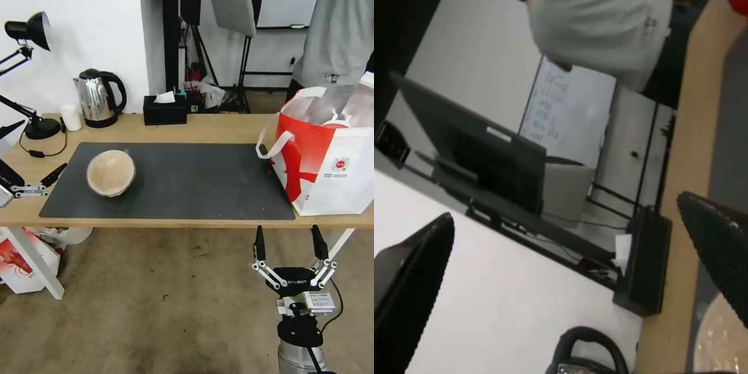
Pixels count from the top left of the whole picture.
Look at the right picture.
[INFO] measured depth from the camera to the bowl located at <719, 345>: 37cm
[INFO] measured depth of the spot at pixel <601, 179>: 314cm
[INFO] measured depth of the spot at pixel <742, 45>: 67cm
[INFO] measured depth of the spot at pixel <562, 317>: 79cm
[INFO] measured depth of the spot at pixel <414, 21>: 313cm
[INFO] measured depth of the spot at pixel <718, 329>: 38cm
